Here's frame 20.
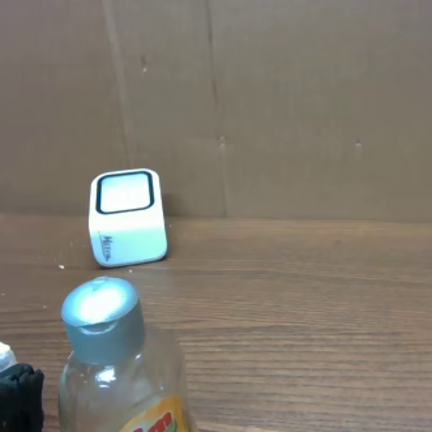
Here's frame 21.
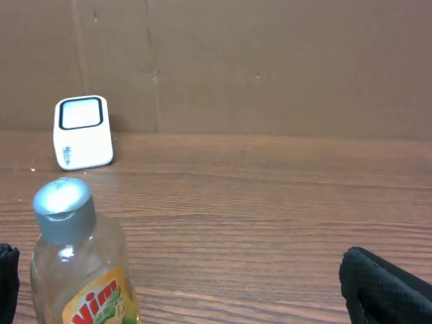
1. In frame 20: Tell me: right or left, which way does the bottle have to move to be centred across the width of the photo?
right
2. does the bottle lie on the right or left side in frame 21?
left
